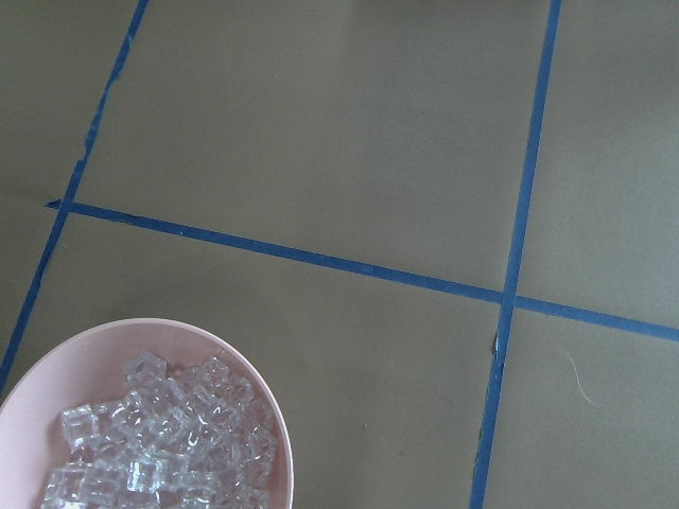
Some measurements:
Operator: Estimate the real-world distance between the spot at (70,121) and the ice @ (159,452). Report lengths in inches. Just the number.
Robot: 12.7
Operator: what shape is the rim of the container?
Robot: round, partly cut off
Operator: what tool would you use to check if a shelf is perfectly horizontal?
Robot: a spirit level
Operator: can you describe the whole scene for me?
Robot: a pale pink round container holding a pile of clear, chunky pieces sits at the lower left, partly out of frame. it's on a plain grey-brown surface marked with crossing blue lines. the rest of the surface is mostly empty.
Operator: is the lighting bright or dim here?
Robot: fairly dim and muted
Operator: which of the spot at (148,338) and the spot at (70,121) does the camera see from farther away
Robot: spot at (70,121)
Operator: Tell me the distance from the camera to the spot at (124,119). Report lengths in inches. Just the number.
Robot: 18.4
